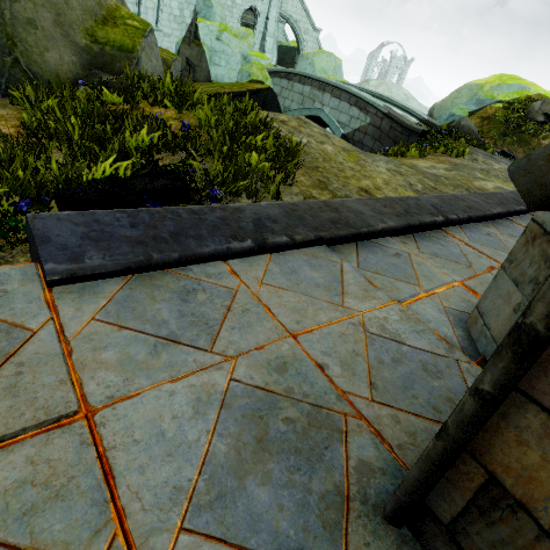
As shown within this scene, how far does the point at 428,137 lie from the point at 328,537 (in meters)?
16.8

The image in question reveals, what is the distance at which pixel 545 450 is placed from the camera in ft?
3.52

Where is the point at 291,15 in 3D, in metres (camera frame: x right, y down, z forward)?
(1.32, -19.97, 26.58)

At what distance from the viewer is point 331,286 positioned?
9.31 feet

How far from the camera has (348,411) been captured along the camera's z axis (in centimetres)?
190

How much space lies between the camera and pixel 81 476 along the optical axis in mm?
1403

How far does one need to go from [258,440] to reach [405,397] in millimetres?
897

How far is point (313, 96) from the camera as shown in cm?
1875

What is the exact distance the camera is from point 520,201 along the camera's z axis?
680 cm

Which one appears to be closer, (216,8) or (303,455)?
(303,455)

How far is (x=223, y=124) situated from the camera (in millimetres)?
4674

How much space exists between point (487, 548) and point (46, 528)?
1398 mm

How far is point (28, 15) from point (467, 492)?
27.5 ft

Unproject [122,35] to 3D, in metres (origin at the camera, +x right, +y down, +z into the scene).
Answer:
(-3.33, -5.26, 7.72)

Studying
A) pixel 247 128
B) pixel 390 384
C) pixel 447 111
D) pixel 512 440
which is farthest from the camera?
pixel 447 111

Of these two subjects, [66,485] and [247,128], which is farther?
[247,128]

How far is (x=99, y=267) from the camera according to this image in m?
2.20

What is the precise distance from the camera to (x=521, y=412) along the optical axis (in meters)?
1.10

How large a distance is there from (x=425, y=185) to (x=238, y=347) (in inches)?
233

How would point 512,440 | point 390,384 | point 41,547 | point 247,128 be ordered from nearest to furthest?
1. point 512,440
2. point 41,547
3. point 390,384
4. point 247,128

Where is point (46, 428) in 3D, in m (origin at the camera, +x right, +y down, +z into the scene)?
(-0.86, 0.57, 1.50)

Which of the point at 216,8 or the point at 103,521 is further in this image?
the point at 216,8

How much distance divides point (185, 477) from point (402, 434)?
3.42 feet
